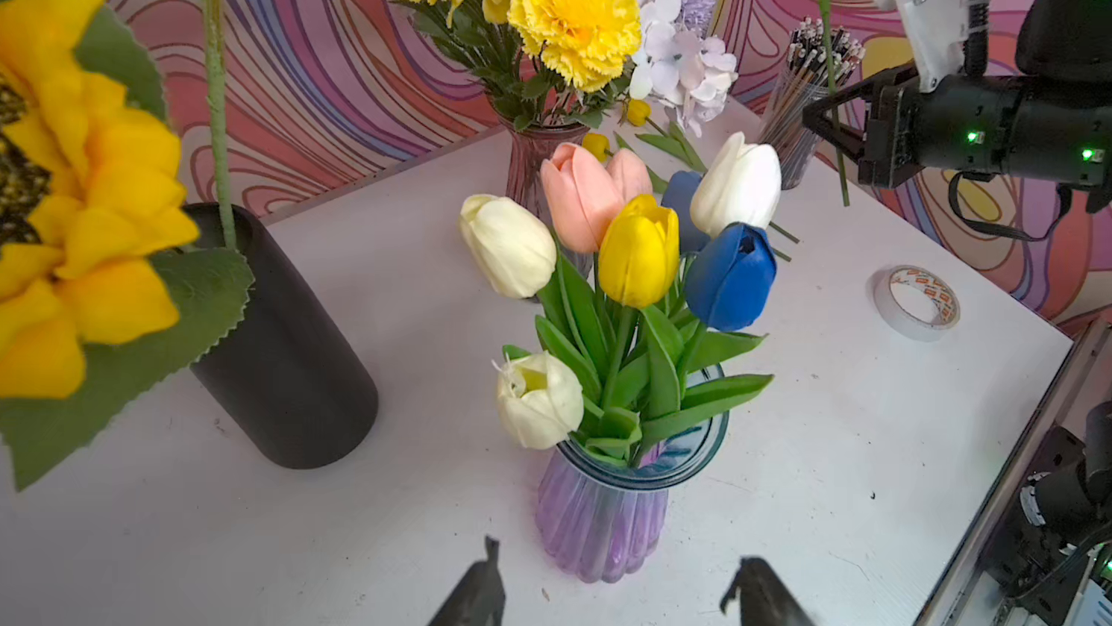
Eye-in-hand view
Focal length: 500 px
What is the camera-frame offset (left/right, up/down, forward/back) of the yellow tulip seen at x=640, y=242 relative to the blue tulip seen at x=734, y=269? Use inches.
left 1.3 in; up 0.4 in; forward 0.4 in
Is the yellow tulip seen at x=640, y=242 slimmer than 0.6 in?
nope
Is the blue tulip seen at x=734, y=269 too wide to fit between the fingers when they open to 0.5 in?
yep
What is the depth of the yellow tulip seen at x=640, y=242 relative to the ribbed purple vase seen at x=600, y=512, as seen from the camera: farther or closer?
closer
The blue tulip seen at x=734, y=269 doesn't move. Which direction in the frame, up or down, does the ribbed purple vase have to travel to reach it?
up
